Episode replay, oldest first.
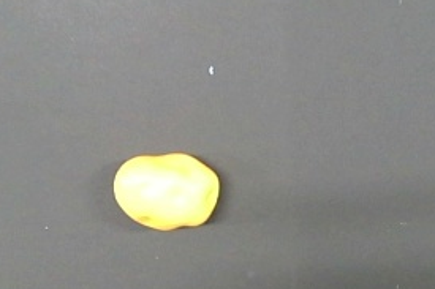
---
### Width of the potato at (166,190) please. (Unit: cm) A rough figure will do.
10 cm

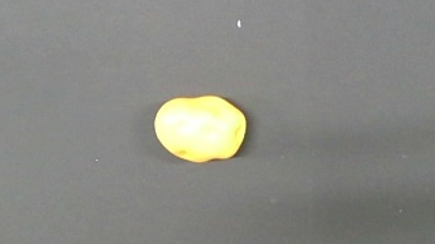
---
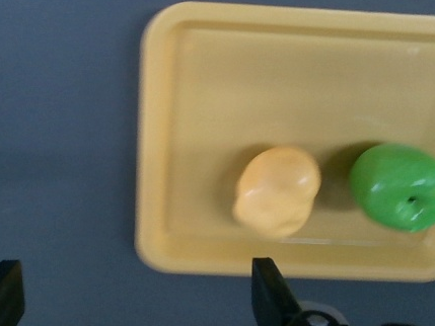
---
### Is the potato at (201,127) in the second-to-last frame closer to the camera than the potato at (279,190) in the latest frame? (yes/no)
no

